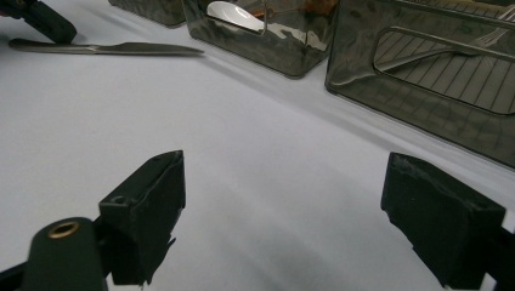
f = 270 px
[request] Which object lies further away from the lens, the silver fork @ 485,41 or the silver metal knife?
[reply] The silver metal knife is more distant.
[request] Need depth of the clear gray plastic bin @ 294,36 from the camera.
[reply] 8.0 inches.
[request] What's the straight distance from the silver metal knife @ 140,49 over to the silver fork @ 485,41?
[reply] Approximately 11.2 inches.
